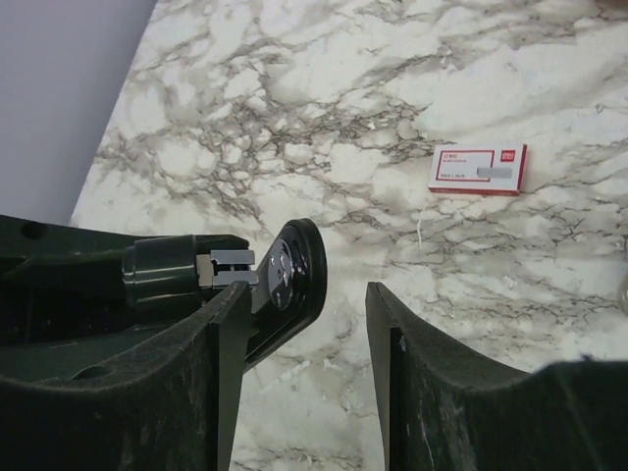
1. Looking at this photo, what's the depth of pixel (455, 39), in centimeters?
38.7 cm.
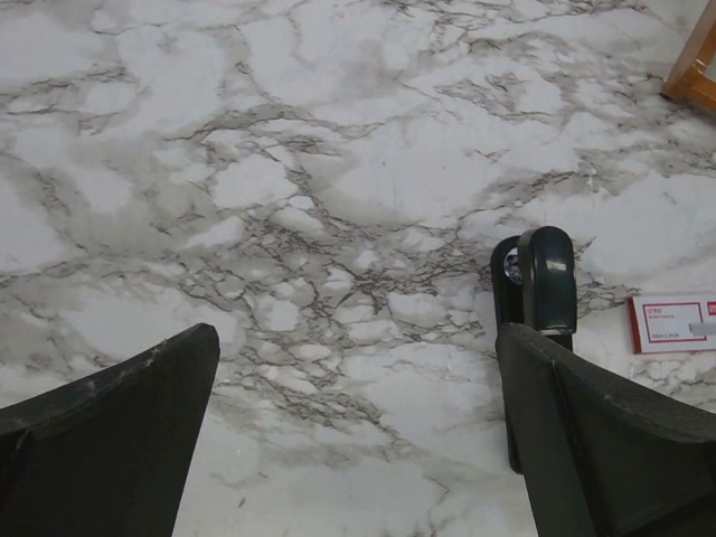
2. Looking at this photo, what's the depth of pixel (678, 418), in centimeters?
7.3 cm.
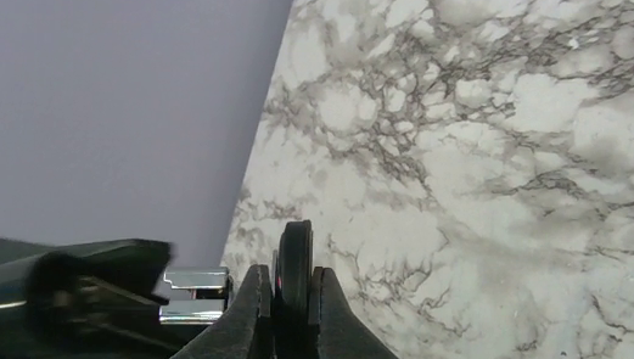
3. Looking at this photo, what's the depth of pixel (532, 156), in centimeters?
35.1 cm.
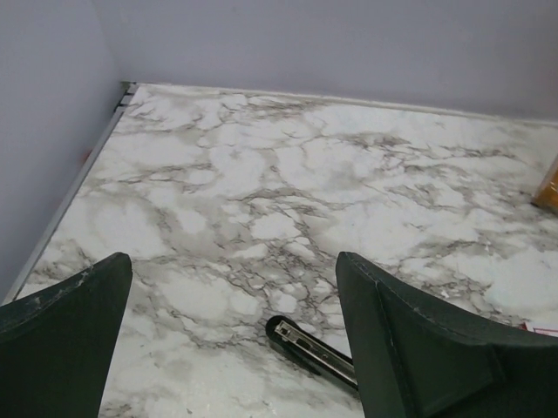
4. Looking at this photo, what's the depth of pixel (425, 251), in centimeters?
44.8 cm.
